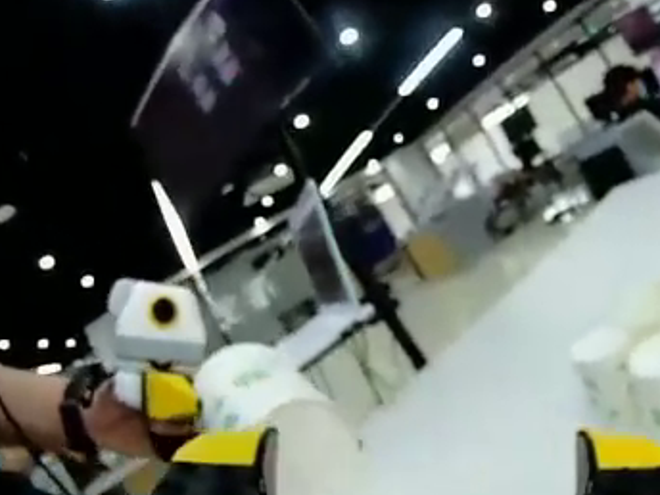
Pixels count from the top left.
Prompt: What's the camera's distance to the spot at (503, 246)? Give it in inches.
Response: 189.9 inches

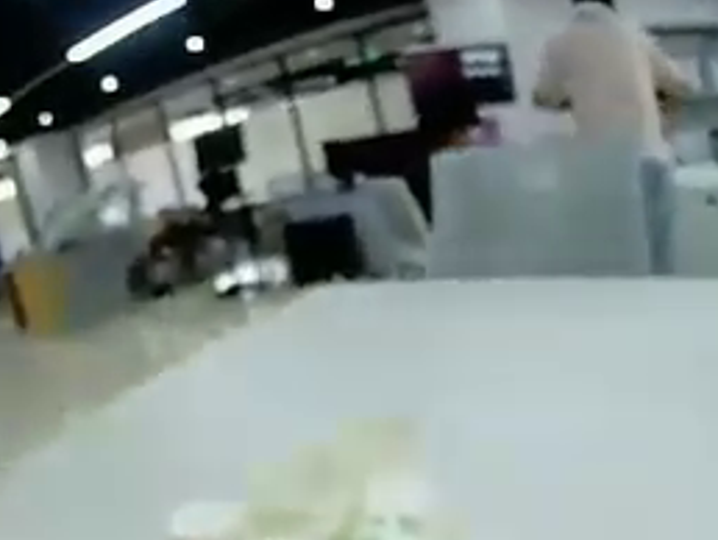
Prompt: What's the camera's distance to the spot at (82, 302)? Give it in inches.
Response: 186.6 inches

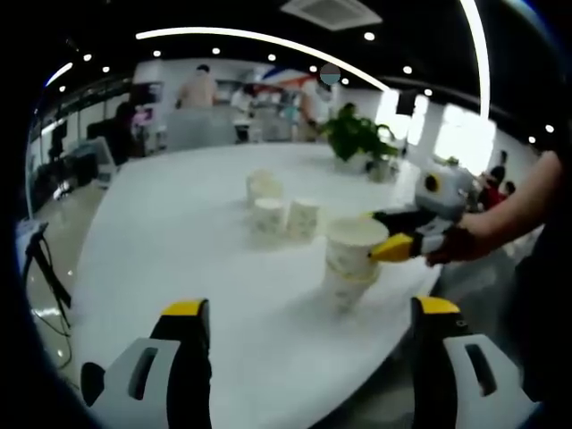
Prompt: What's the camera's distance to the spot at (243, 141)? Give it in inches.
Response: 102.4 inches

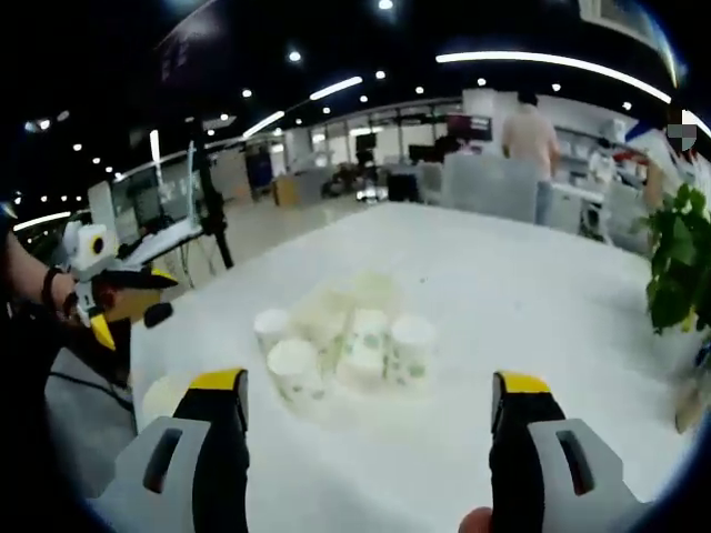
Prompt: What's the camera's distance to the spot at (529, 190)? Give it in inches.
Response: 29.4 inches

